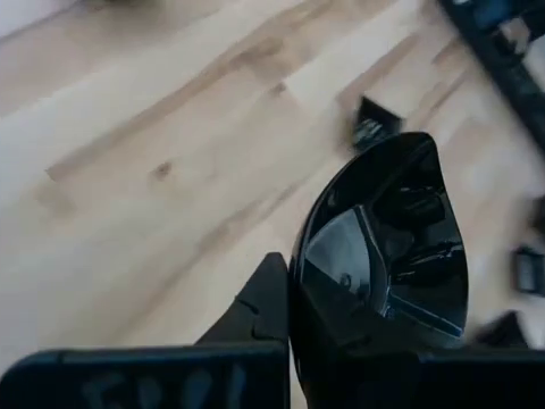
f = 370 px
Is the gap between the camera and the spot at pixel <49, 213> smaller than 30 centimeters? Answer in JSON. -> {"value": true}
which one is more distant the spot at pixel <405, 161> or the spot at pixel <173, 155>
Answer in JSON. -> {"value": "spot at pixel <173, 155>"}
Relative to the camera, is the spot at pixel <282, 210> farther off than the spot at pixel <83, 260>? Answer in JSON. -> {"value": true}
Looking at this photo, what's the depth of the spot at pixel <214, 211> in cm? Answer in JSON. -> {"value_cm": 30.0}
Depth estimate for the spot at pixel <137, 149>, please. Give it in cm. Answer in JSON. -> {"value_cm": 28.2}
